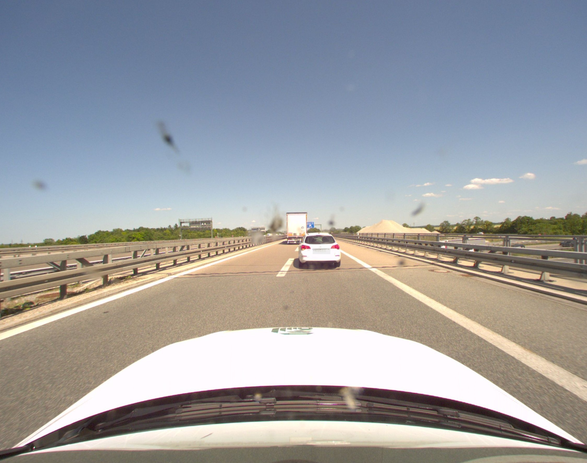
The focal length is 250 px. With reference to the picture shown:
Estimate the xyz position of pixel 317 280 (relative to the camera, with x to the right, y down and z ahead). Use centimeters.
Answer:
(72, 150, 780)

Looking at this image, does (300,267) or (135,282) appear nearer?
(135,282)

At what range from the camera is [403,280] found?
7614 mm

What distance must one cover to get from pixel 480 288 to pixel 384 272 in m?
3.12

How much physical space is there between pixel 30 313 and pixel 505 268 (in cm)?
1236

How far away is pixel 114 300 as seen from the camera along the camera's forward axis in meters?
5.93

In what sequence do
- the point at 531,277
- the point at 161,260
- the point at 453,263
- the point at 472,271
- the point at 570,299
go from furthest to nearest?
1. the point at 453,263
2. the point at 161,260
3. the point at 472,271
4. the point at 531,277
5. the point at 570,299

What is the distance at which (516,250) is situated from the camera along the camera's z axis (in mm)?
7596

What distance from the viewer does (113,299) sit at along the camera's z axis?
5.99 metres

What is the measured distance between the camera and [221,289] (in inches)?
270

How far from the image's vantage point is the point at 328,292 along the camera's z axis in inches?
247

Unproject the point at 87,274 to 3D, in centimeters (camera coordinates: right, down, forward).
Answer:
(-525, 108, 634)

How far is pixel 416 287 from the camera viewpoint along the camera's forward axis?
6.71 metres

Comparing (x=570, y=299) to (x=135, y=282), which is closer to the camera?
(x=570, y=299)

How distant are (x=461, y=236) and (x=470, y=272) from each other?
4.17 metres

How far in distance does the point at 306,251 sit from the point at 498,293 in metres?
5.66

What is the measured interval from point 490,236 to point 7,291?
1424 centimetres

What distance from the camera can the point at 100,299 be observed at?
5.96 meters

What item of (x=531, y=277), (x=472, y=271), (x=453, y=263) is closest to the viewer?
(x=531, y=277)

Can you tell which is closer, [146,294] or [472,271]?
[146,294]

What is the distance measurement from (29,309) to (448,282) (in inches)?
404

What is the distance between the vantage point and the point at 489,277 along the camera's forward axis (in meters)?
7.70

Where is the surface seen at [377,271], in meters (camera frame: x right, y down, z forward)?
(3.12, 1.45, 9.44)
